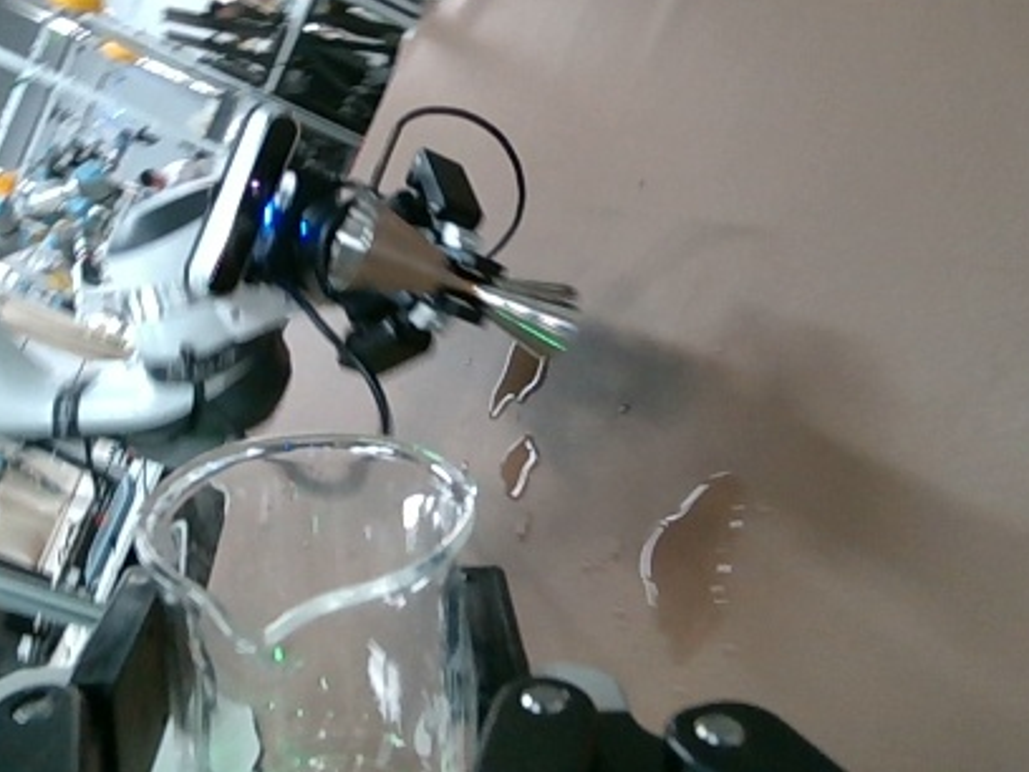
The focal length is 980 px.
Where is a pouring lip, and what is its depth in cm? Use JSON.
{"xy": [187, 478], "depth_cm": 16.6}
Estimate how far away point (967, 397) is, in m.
0.372
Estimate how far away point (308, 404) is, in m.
1.305
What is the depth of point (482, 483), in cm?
73.7
